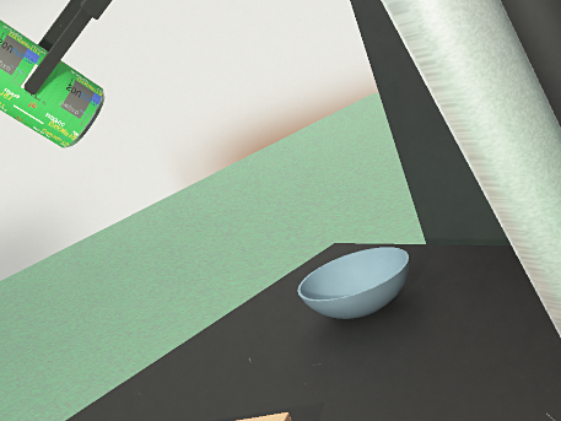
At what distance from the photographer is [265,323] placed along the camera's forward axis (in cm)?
100.4

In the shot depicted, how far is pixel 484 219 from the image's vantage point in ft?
4.087

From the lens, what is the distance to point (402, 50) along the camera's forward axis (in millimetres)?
1225

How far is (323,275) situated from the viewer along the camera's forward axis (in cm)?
99.2

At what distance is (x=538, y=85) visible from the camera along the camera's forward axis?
31.3 centimetres

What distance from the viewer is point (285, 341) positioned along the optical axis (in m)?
0.930

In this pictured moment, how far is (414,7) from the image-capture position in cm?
29.4

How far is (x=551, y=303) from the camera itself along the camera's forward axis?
347 millimetres

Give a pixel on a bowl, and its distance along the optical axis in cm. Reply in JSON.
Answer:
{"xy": [355, 280], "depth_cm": 99.3}

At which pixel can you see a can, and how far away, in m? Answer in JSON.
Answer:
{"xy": [6, 71], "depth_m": 0.684}

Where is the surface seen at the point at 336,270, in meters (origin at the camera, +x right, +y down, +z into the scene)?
(0.071, 0.076, 0.998)

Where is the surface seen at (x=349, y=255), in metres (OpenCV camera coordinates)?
(0.087, 0.057, 1.000)
